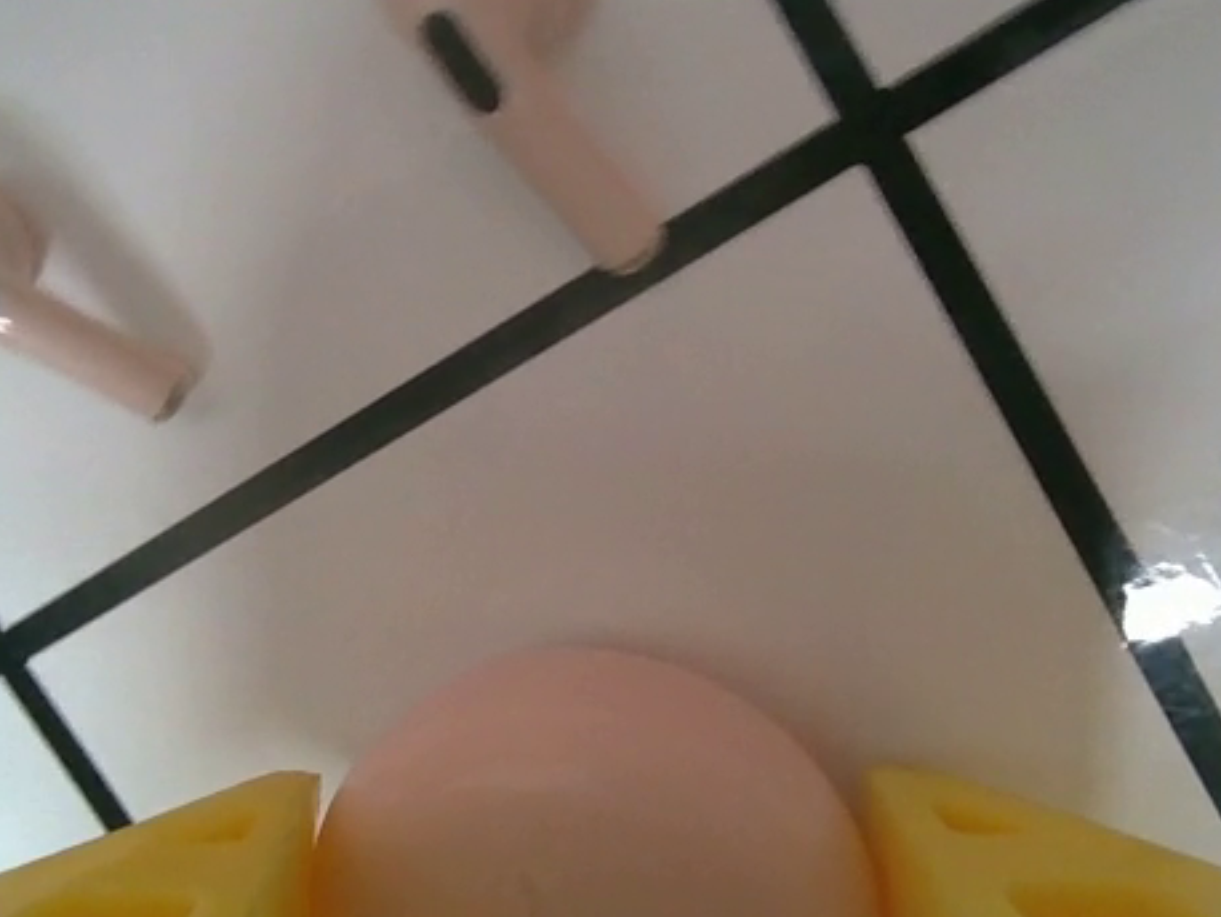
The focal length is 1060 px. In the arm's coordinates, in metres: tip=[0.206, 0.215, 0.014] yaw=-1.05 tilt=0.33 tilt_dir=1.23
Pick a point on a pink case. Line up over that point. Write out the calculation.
Pink case: at (601, 857)
Spot straight below the gripper: (595, 828)
Offset right in the image ≈ 0.003 m
Offset up in the image ≈ 0.007 m (measured parallel to the ground, though from here the point appears below the landing spot)
Image right, in the arm's axes = (cos(yaw), sin(yaw)) = (cos(-1.05), sin(-1.05)) = (0.498, -0.867)
Image up, in the arm's axes = (-sin(yaw), cos(yaw)) = (0.867, 0.498)
Move = offset right * image right + offset up * image up = 0.003 * (0.498, -0.867) + 0.007 * (0.867, 0.498) = (0.008, 0.001) m
Target = tip + move = (0.206, 0.215) + (0.008, 0.001) = (0.214, 0.216) m
Distance to move = sqrt(0.008^2 + 0.001^2) = 0.008 m
Lined up to begin with (within 0.02 m)? 0.008 < 0.02, so yes
